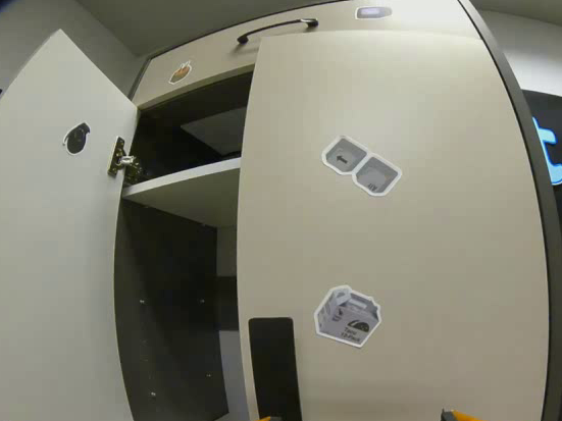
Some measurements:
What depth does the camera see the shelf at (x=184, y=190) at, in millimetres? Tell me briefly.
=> 454 millimetres, roughly.
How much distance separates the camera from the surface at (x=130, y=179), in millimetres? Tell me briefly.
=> Estimated at 461 millimetres.
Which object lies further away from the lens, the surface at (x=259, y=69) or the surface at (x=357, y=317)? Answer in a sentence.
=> The surface at (x=259, y=69) is deeper.
